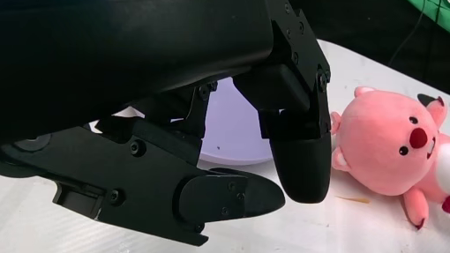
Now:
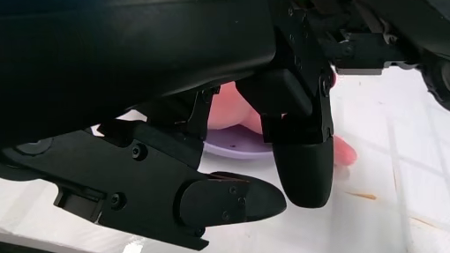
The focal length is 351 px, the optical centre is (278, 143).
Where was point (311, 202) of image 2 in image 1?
moved
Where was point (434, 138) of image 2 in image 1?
hidden
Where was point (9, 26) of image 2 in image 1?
on the gripper
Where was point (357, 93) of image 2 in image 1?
[344, 97]
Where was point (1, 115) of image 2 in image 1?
on the gripper
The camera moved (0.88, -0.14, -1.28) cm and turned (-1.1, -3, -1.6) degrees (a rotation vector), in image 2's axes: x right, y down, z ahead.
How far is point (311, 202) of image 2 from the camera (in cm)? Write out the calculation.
Match in image 1: it moved, so can't triangulate
Depth ≈ 15.8 cm
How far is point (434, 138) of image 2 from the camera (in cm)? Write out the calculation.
Match in image 1: hidden, so can't triangulate
Depth ≈ 56.2 cm
